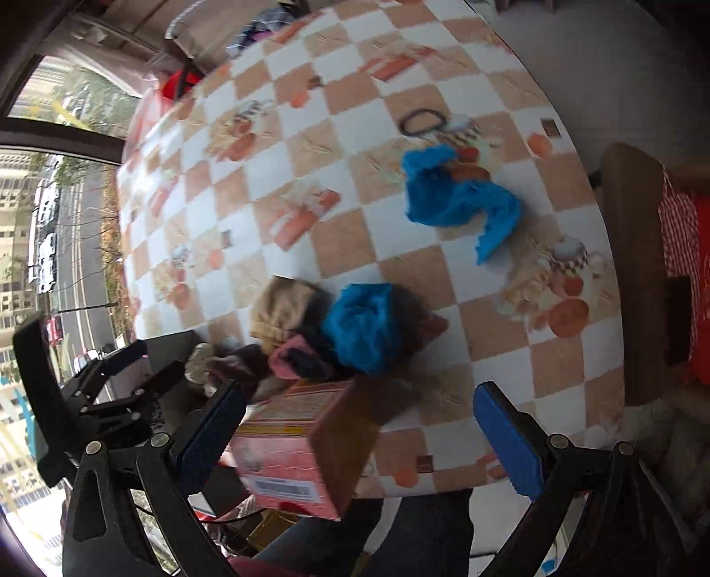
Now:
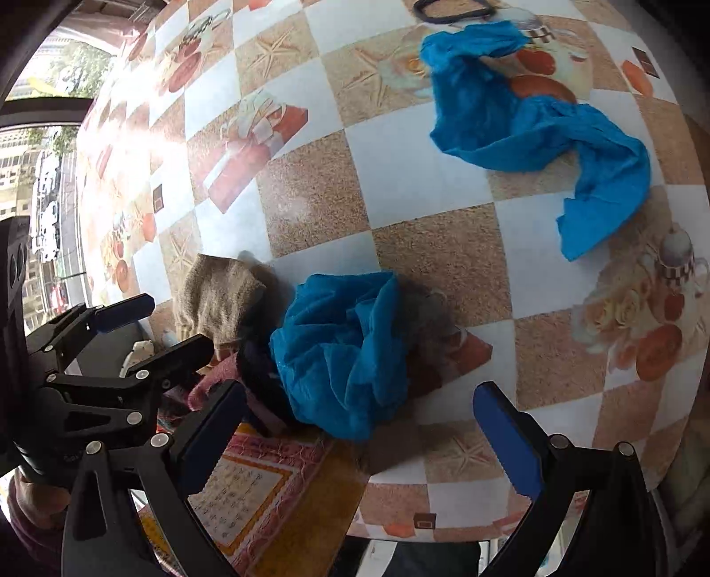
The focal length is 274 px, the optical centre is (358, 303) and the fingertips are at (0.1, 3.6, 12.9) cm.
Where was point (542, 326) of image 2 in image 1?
[476, 306]
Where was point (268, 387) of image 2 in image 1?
[324, 350]
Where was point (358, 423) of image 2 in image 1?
[378, 359]
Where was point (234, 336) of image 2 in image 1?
[299, 323]
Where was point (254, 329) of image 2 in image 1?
[310, 320]
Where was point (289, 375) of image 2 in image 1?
[339, 336]
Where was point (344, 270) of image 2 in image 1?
[365, 282]
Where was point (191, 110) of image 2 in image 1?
[253, 179]
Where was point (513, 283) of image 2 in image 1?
[455, 284]
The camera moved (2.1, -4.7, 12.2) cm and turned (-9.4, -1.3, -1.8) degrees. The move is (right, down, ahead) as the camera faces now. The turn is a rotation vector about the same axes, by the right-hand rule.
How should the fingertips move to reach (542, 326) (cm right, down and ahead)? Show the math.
Same point in image 1: (476, 306)
Lens distortion: significant, but it mostly cancels in the depth
Corrected for the turn = (476, 306) rotated by (9.4, 1.3, 1.8) degrees = (485, 264)
Parallax in y = 264 - 326 = -62 px
Pixels from centre = 264 - 303 = -39 px
Depth = (focal length * move down - pixels from centre * move ahead) / parallax = (274 * (-4.7) - (-39) * 12.2) / (-62) = (-1287.8 - (-475.8)) / (-62) = -812 / (-62) = 13.1 cm
Right of the camera: about 10.6 cm
Down from the camera: about 1.3 cm
Offset = (right, down, depth) - fingertips = (10.6, 1.3, 13.1) - (0.1, 3.6, 12.9) = (10.5, -2.3, 0.2) cm
Is that point where the fingertips would close? no
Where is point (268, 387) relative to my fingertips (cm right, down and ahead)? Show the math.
Same point in image 1: (324, 350)
Lens distortion: too large to triangulate
Depth: about 13.9 cm
Right of the camera: about -4.9 cm
Down from the camera: about 4.6 cm
Offset = (right, down, depth) - fingertips = (-4.9, 4.6, 13.9) - (0.1, 3.6, 12.9) = (-5.0, 1.0, 1.0) cm
Is that point where the fingertips would close? no
